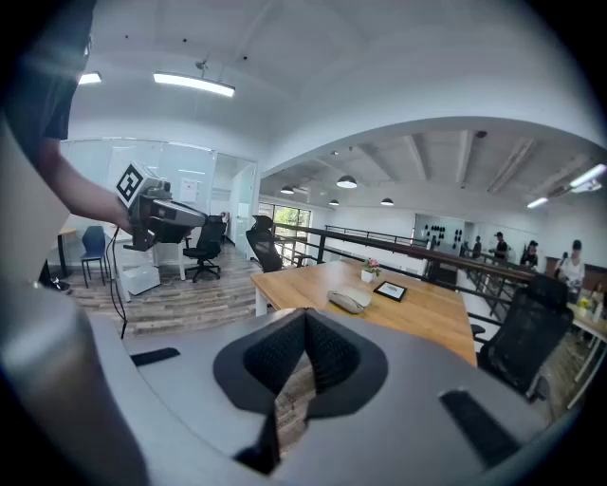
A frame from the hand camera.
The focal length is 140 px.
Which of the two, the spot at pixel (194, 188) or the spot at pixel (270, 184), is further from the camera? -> The spot at pixel (270, 184)
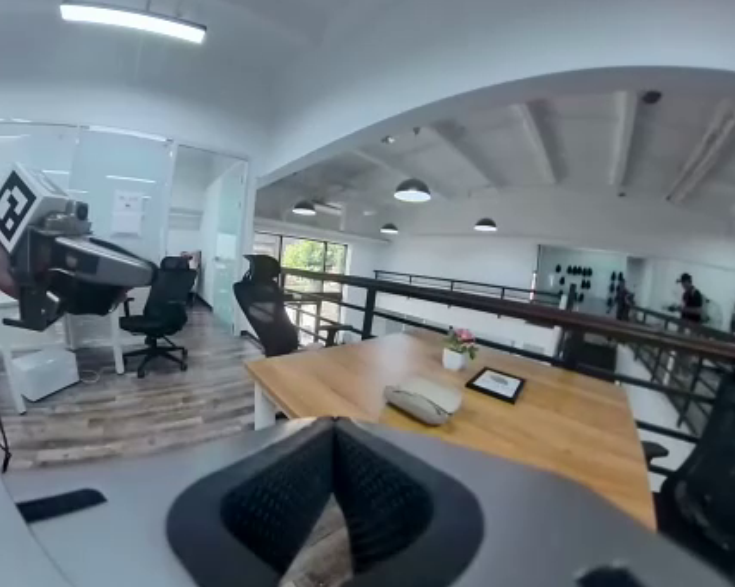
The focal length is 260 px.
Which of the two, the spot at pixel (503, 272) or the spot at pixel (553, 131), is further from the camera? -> The spot at pixel (503, 272)
